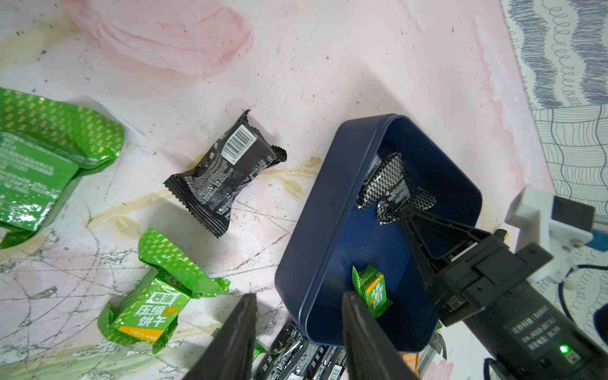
To keep a napkin apart from the black cookie packet located at column 205, row 187, which side of the photo, right or left, should it be placed on?
Right.
If someone slid the green cookie packet located at column 60, row 143 farther out on the gripper's same side, would it move left or right as seen by the camera?
Left.
Dragging a cursor across the photo from the left edge to the right edge, which would it pass first, the black cookie packet located at column 205, row 187 or the green cookie packet located at column 60, row 143?
The green cookie packet.
